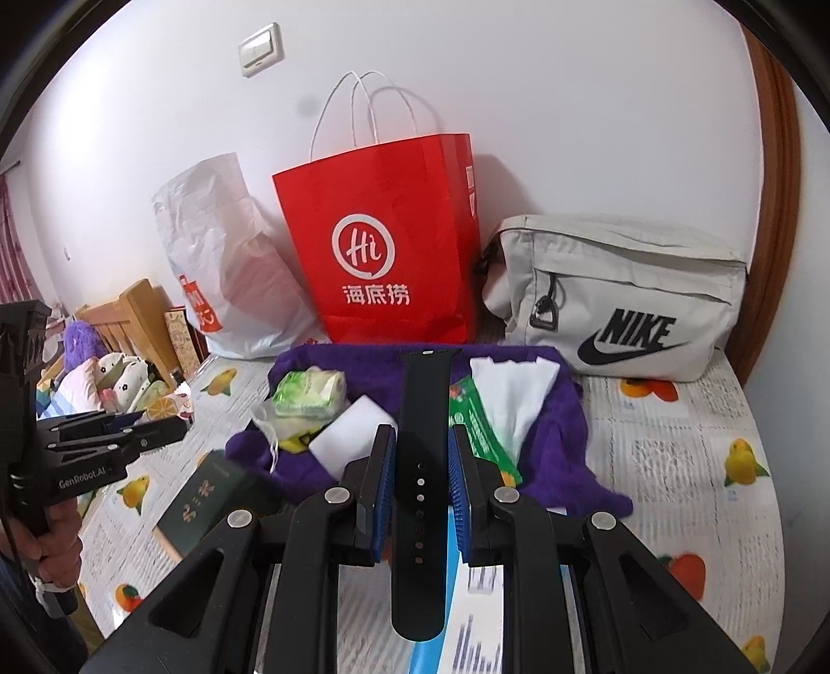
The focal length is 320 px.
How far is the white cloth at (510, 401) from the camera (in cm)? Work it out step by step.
Actual span ≈ 6.7 cm
Edges: (475, 386), (538, 414)
Span in the image = sqrt((538 - 475)^2 + (414 - 386)^2) = 69 px
Depth = focal length * actual span / span in the image = 320 * 6.7 / 69 = 31.1 cm
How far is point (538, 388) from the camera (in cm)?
28.9
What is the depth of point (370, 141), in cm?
38.9
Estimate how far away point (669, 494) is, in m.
0.214
